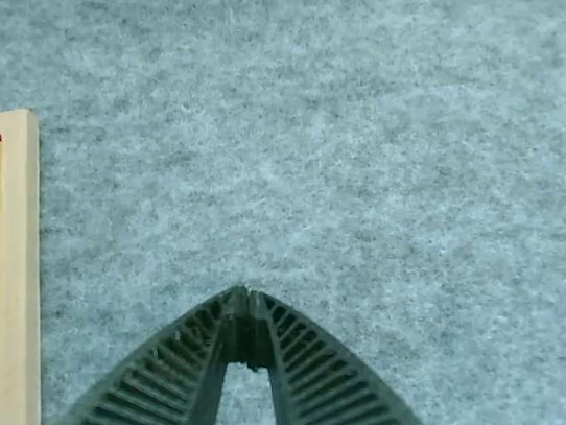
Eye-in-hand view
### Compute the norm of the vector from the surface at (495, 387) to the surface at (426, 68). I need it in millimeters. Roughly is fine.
Approximately 117 mm.

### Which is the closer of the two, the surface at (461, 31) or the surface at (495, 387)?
The surface at (495, 387).

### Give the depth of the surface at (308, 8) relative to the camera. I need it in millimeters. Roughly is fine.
Approximately 199 mm.

